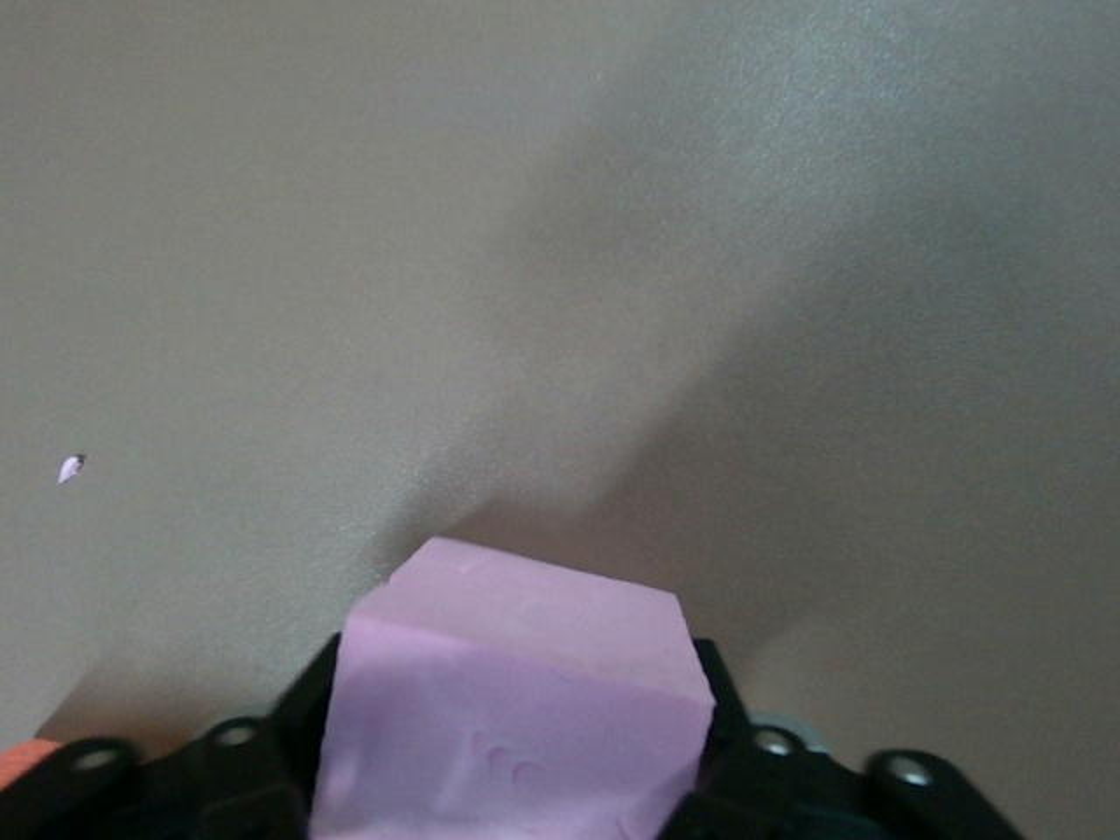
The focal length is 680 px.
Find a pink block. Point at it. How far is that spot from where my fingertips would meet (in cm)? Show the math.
Where the fingertips would meet: pixel (522, 683), depth ≈ 16.4 cm
Pink block: pixel (518, 699), depth ≈ 11.6 cm
Forward = object depth - fingertip depth = 11.6 - 16.4 = -4.8 cm
Right of the fingertips ≈ 0.2 cm
Down from the fingertips ≈ -1.6 cm
Distance = √(forward² + right² + down²) = √((-4.8)² + 0.2² + (-1.6)²) = 5.1 cm
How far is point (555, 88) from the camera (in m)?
0.165
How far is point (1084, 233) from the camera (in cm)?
15.7
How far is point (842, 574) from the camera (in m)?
0.166
